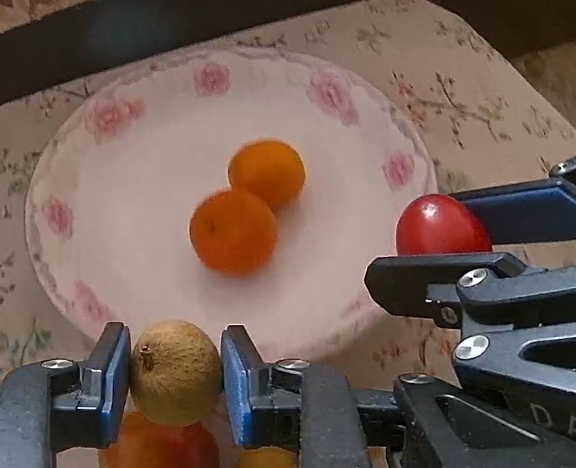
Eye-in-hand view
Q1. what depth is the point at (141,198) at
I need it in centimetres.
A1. About 26.9 cm.

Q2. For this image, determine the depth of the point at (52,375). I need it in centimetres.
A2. Looks like 10.2 cm.

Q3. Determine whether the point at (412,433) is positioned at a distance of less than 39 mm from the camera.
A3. no

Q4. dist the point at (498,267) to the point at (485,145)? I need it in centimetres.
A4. 19.2 cm or so.

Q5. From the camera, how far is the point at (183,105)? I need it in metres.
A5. It's about 0.297 m away.

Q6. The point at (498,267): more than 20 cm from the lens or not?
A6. no

